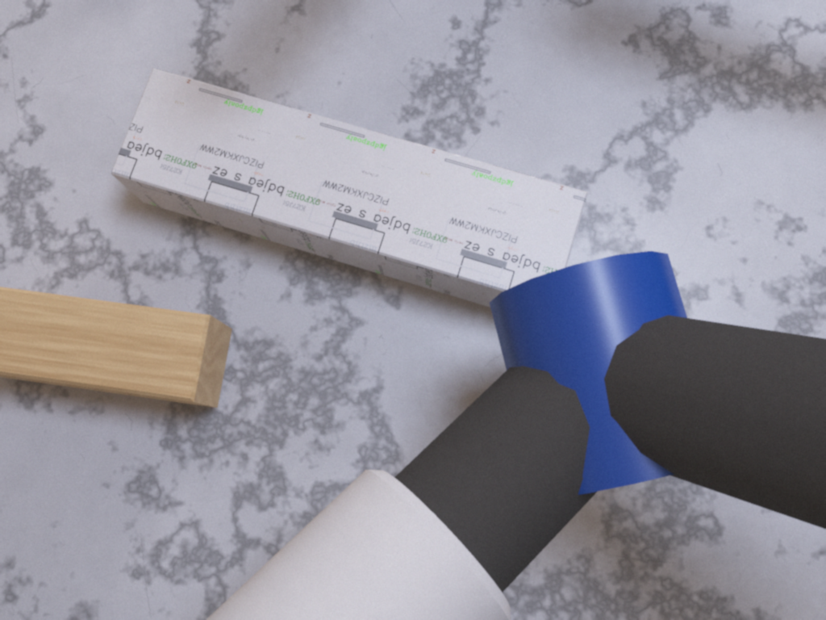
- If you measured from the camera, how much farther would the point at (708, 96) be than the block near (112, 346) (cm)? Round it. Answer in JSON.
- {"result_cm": 5}
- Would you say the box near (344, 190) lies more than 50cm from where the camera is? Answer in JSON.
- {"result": false}
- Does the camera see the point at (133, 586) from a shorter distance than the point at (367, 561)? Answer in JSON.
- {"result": false}
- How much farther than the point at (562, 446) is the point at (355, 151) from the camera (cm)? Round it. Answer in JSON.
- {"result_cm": 10}
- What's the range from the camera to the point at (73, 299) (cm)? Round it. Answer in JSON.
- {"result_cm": 31}
